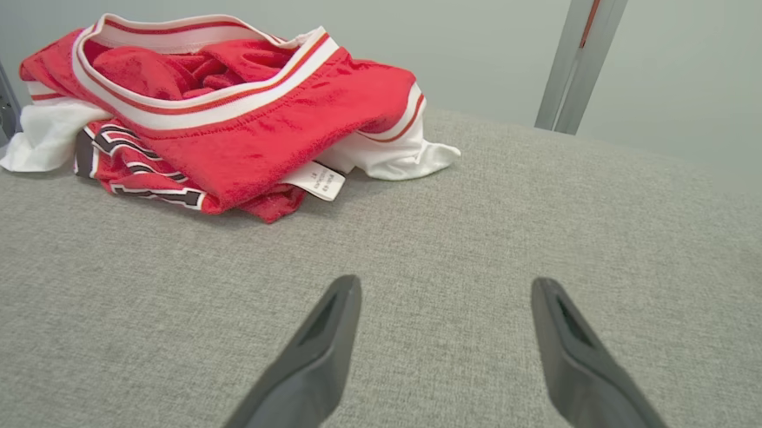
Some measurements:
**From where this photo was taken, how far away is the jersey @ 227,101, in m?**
roughly 0.225 m

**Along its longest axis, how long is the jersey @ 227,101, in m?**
roughly 0.283 m

